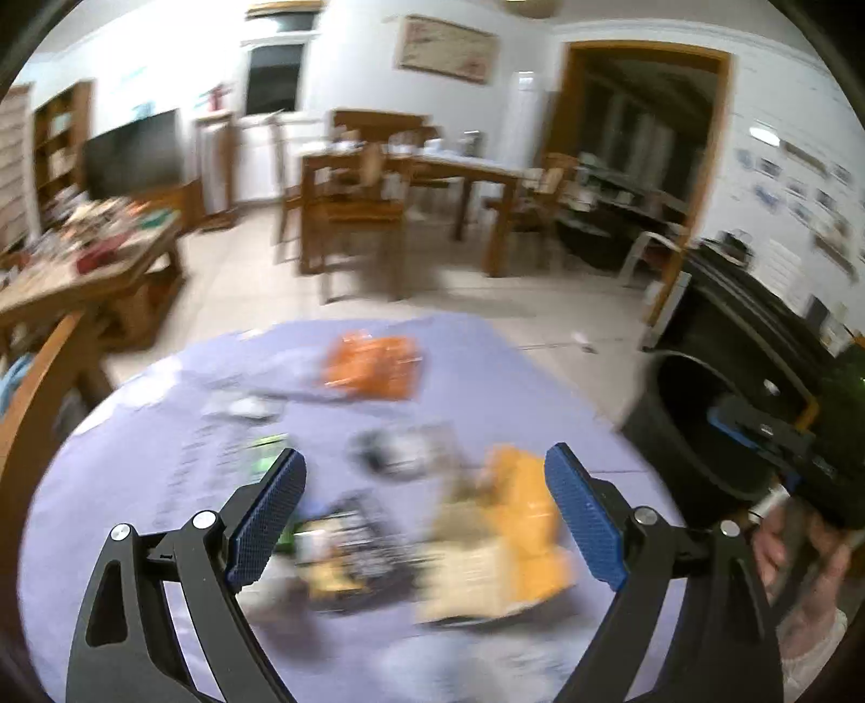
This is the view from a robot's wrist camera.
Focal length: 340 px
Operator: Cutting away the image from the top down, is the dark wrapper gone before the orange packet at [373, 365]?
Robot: No
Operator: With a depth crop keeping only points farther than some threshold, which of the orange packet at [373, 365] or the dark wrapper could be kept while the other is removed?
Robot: The orange packet
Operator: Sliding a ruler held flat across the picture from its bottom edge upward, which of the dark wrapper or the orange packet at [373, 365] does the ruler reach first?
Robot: The dark wrapper
